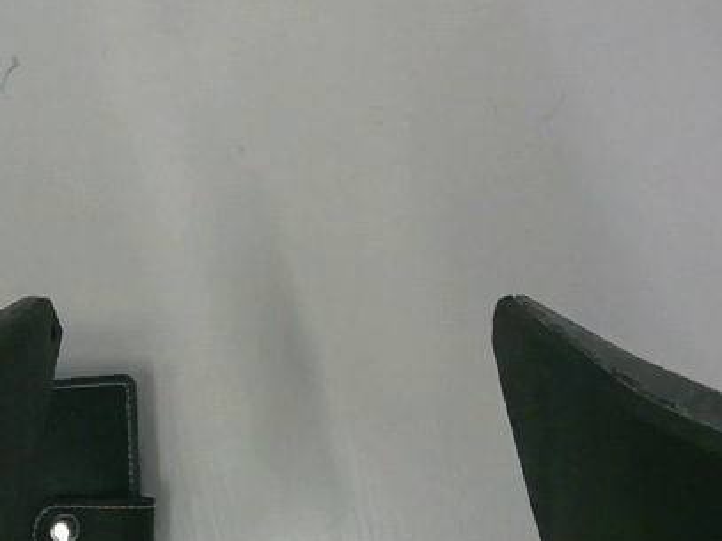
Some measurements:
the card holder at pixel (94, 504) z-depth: 266mm
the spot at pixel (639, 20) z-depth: 374mm
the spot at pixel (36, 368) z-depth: 133mm
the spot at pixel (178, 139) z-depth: 319mm
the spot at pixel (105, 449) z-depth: 272mm
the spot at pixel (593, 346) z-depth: 117mm
